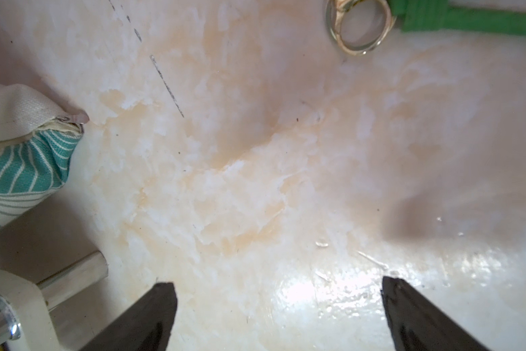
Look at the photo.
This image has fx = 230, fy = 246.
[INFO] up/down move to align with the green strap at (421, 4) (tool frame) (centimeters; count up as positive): +10
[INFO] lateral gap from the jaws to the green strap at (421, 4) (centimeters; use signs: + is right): +5
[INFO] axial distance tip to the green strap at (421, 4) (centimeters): 4
